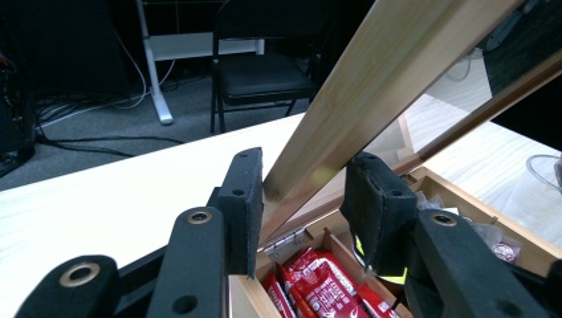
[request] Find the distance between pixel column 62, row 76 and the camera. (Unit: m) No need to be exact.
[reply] 1.6
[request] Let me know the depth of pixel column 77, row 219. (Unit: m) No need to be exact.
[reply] 0.3
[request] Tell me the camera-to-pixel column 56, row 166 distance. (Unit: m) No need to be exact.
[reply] 1.3
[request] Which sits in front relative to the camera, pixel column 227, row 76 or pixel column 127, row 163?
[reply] pixel column 127, row 163
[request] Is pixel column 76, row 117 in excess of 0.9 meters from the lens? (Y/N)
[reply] Y
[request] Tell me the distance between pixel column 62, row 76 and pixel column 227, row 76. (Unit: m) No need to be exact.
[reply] 1.1
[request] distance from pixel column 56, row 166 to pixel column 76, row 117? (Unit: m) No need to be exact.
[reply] 0.5
